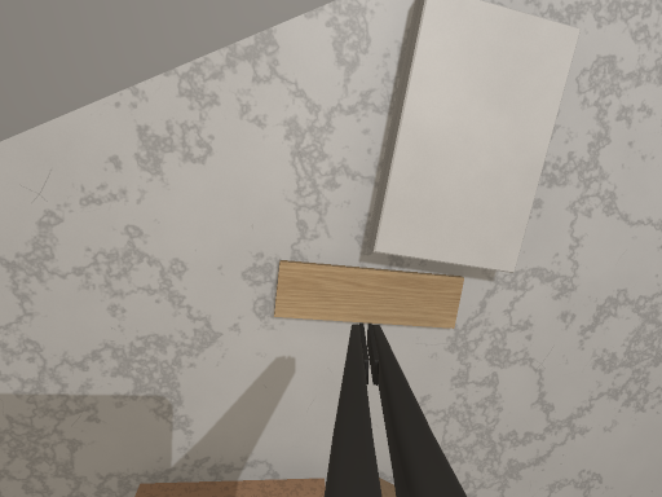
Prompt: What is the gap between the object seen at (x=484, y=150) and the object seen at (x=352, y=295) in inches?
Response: about 0.3 inches

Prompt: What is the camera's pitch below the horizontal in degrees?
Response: about 75°

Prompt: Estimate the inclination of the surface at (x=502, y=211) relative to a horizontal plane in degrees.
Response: about 0°

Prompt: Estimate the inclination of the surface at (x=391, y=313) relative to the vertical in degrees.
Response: about 90°

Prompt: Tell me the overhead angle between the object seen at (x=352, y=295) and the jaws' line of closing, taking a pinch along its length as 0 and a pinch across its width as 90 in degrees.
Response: about 7°

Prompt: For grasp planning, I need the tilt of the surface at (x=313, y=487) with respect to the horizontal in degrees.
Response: about 90°

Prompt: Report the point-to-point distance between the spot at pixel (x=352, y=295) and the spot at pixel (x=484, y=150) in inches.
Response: about 3.9 inches

